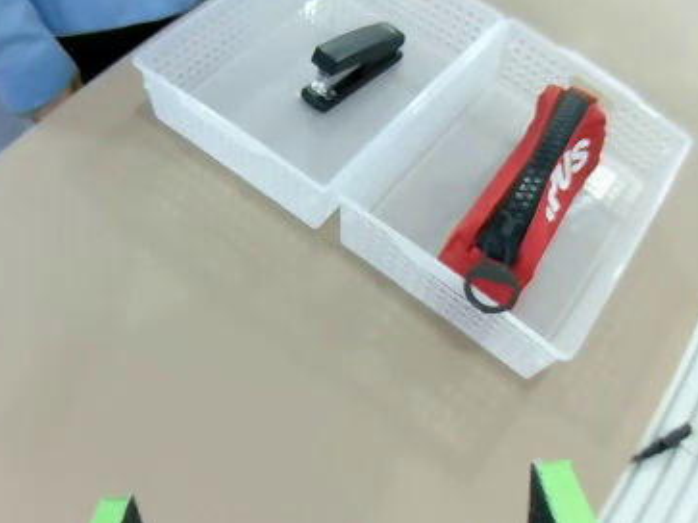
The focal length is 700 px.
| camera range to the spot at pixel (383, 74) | 68.8 cm. |
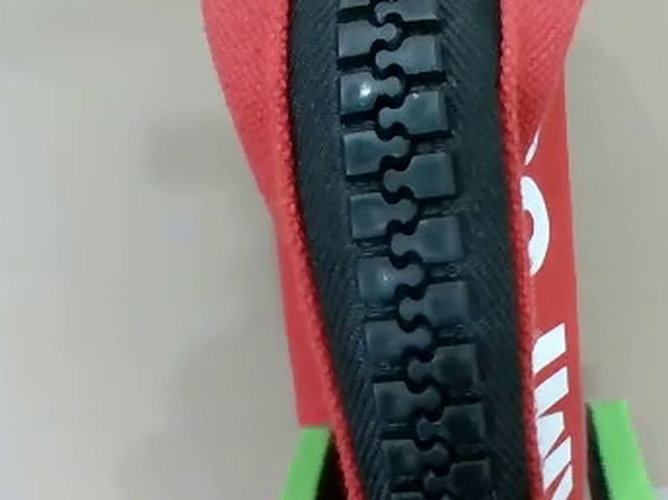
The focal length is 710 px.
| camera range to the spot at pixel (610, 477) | 10.9 cm. |
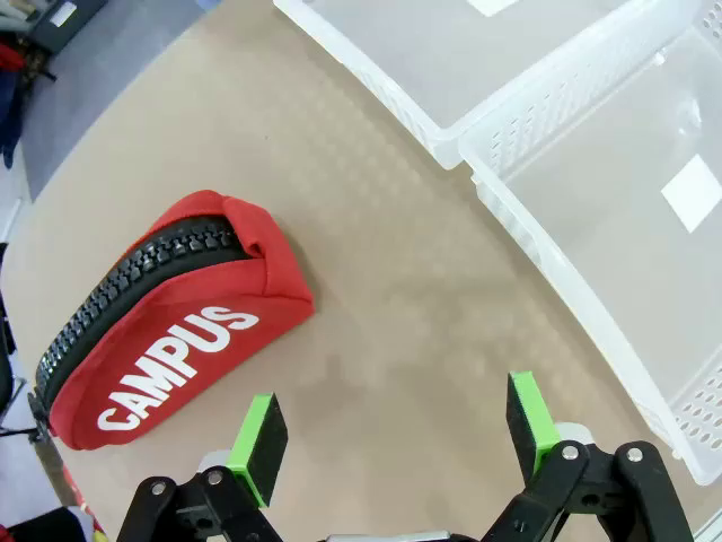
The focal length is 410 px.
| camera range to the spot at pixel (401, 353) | 24.5 cm. |
